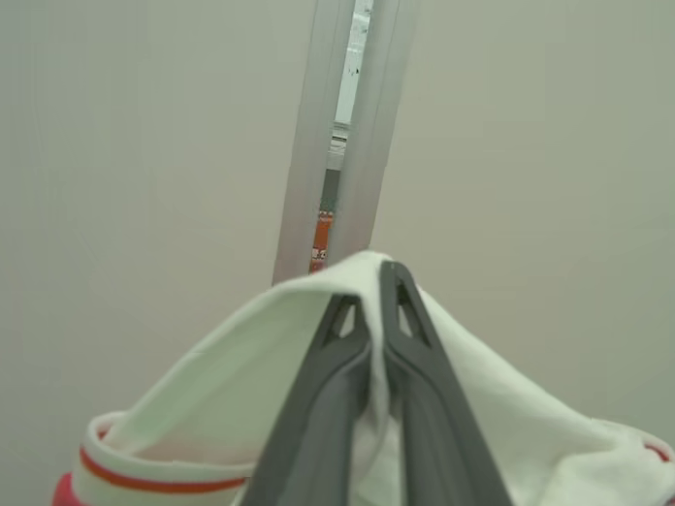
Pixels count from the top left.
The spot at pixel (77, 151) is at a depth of 0.34 m.
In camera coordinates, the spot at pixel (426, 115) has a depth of 0.41 m.
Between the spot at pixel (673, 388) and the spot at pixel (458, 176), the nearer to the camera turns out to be the spot at pixel (458, 176).
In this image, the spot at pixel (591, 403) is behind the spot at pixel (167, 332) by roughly 0.17 m.
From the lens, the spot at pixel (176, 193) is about 0.37 m away.
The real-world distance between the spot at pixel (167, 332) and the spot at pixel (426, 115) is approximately 0.29 m.
